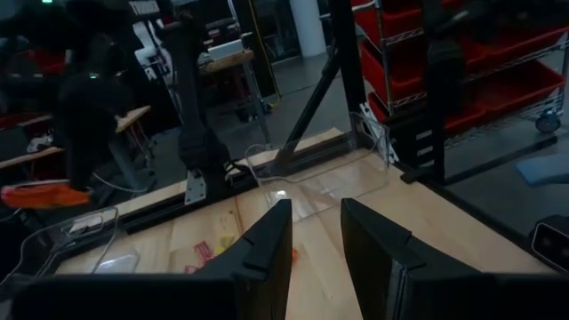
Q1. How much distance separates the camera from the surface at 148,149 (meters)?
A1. around 3.443 m

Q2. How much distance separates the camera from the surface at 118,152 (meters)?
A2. around 2.567 m

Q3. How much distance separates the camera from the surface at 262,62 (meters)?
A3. around 3.967 m

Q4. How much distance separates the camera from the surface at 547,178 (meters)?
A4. around 0.708 m

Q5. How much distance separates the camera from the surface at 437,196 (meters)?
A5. around 0.476 m

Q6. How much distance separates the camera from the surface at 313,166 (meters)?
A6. around 0.676 m

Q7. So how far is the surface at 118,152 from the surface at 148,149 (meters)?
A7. around 0.892 m

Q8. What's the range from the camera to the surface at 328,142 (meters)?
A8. around 0.727 m

